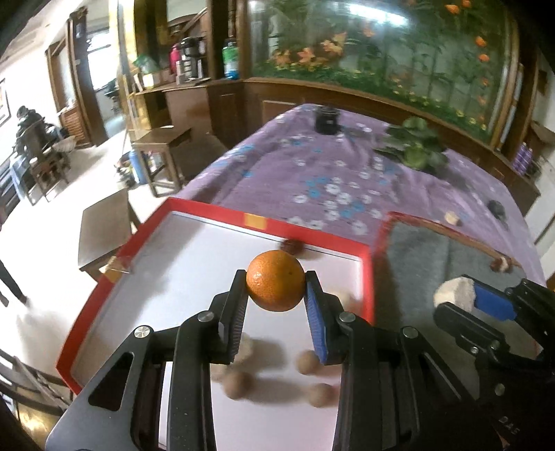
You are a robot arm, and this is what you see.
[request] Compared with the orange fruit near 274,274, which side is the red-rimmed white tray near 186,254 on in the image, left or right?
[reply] left
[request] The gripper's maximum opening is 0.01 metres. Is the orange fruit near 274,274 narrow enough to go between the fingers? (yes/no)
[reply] No
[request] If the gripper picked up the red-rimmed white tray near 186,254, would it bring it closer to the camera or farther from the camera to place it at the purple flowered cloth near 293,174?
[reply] farther
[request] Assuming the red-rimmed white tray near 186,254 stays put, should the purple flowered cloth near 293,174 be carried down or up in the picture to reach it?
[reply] down
